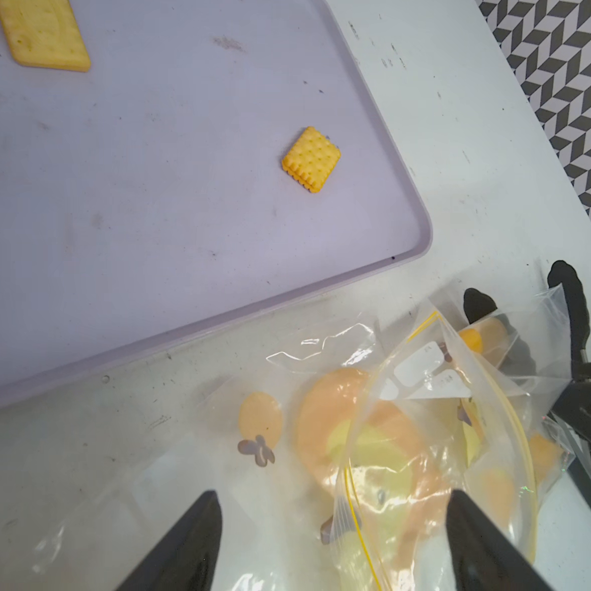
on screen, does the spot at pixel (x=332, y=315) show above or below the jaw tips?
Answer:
Above.
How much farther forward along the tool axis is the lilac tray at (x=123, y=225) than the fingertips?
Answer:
0.129 m.
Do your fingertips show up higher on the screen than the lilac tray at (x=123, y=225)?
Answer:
No.
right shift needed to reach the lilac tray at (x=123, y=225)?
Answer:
No.
